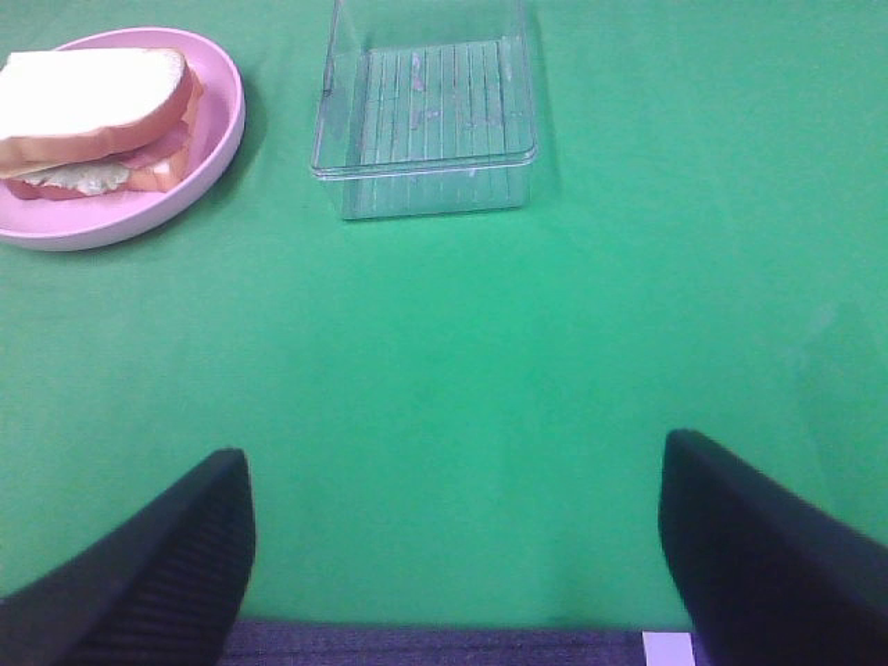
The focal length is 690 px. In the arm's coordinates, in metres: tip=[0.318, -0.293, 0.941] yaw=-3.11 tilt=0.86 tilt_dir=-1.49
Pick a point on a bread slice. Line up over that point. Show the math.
Bread slice: pixel (85, 104)
Where the gripper would land: (459, 609)
Error right in the image: about -0.237 m
Error up in the image: about 0.303 m
Image right, in the arm's axes = (cos(yaw), sin(yaw)) = (cos(-3.11), sin(-3.11)) = (-1.000, -0.032)
Image up, in the arm's axes = (-sin(yaw), cos(yaw)) = (0.032, -1.000)
Move = error right * image right + error up * image up = -0.237 * (-1.000, -0.032) + 0.303 * (0.032, -1.000) = (0.247, -0.295) m
Target = tip + move = (0.318, -0.293) + (0.247, -0.295) = (0.565, -0.588) m
Length of the move = sqrt(0.247^2 + (-0.295)^2) = 0.385 m
Lined up to begin with (within 0.02 m)? 0.385 >= 0.02, so no
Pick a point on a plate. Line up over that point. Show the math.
Plate: pixel (108, 218)
Where the gripper would land: (459, 609)
Error right in the image: about -0.222 m
Error up in the image: about 0.237 m
Image right, in the arm's axes = (cos(yaw), sin(yaw)) = (cos(-3.11), sin(-3.11)) = (-1.000, -0.032)
Image up, in the arm's axes = (-sin(yaw), cos(yaw)) = (0.032, -1.000)
Move = error right * image right + error up * image up = -0.222 * (-1.000, -0.032) + 0.237 * (0.032, -1.000) = (0.230, -0.230) m
Target = tip + move = (0.318, -0.293) + (0.230, -0.230) = (0.548, -0.523) m
Length of the move = sqrt(0.230^2 + (-0.230)^2) = 0.325 m
Lined up to begin with (within 0.02 m)? 0.325 >= 0.02, so no
